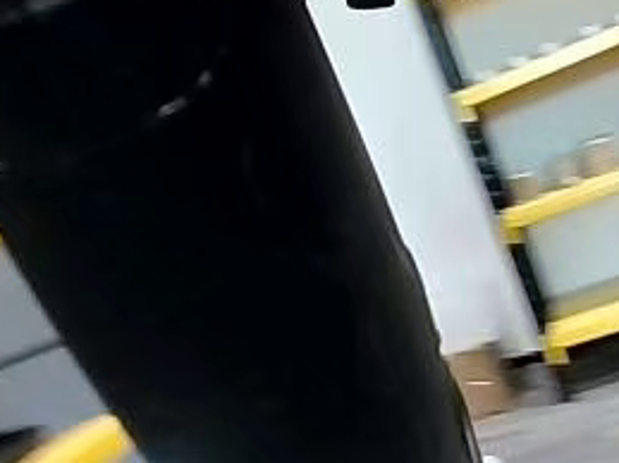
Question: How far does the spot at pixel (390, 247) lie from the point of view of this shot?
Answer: 77 mm

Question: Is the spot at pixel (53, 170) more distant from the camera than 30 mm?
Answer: yes

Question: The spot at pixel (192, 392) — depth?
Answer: 76 mm

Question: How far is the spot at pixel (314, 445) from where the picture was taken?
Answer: 80 mm

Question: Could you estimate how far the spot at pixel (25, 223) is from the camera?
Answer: 67 mm

